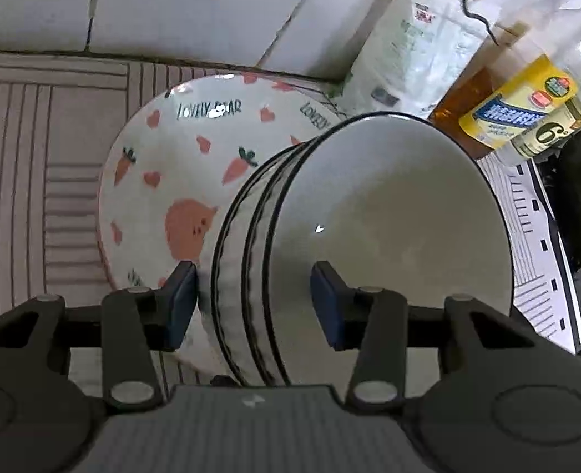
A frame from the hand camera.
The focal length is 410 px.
please estimate depth for the surface at (39,451)
About 4.6 cm
Estimate the camera's range to the surface at (563,163).
About 58.7 cm
Quick one: the surface at (488,125) nearer the lens than the surface at (228,99)? Reply YES or NO.
NO
